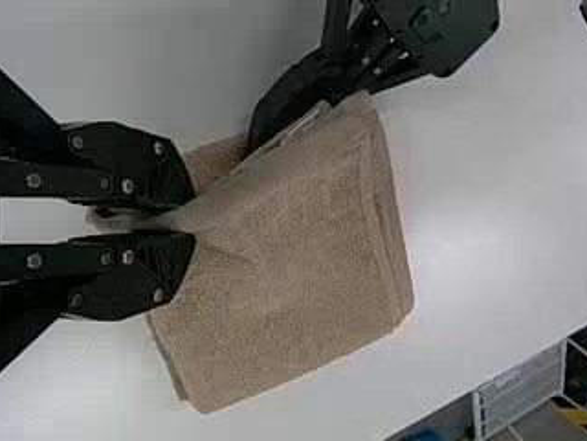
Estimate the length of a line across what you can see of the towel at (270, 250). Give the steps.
Physical span: about 18.6 cm
Edge pixels: (223, 139), (320, 366)
Span in pixels = sqrt((320 - 223)^2 + (366 - 139)^2) = 247 px
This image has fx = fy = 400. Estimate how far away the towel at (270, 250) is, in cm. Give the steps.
Depth = focal length * physical span / span in pixels = 400 * 18.6 / 247 = 30.1 cm
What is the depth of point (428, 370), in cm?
44.0
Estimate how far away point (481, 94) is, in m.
0.348
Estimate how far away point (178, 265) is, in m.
0.181
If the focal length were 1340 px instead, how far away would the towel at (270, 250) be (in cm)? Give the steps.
Depth = focal length * physical span / span in pixels = 1340 * 18.6 / 247 = 100.9 cm
